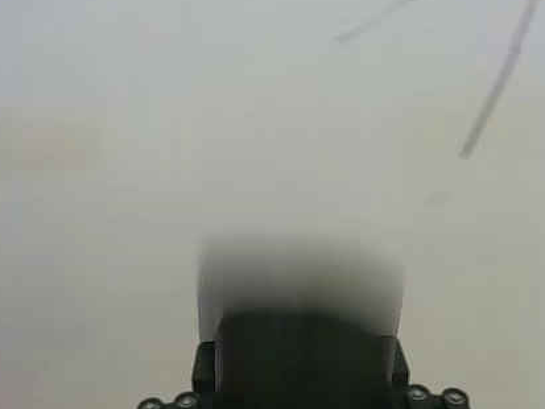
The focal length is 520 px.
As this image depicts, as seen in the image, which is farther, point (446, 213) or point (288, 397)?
point (446, 213)

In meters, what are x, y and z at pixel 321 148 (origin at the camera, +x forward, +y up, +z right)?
(0.253, 0.027, 0.024)

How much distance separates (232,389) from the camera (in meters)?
0.14

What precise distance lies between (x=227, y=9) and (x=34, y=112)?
104 mm

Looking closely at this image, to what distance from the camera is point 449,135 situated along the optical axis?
0.815ft

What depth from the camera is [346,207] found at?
26.1cm

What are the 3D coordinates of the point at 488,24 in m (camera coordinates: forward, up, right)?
(0.235, 0.080, 0.096)

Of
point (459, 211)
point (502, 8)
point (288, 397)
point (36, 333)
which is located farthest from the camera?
point (36, 333)

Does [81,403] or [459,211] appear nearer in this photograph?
[459,211]

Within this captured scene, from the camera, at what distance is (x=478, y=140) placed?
249 mm

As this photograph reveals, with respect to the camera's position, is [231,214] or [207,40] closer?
[207,40]

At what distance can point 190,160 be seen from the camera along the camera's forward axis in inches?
10.12

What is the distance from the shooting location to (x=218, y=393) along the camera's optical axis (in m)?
0.14

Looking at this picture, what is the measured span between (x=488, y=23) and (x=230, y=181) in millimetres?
138

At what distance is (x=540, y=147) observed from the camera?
24.8cm

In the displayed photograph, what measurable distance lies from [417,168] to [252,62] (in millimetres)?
93

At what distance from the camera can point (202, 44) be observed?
242 mm

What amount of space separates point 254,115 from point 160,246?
0.272 ft

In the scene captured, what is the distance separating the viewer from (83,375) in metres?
0.29

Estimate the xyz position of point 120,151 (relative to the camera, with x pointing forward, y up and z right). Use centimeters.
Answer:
(25.7, 2.6, -7.4)

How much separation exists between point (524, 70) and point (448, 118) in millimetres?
39

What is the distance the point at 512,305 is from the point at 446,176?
3.23 inches

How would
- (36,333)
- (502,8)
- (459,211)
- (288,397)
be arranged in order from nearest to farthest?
1. (288,397)
2. (502,8)
3. (459,211)
4. (36,333)
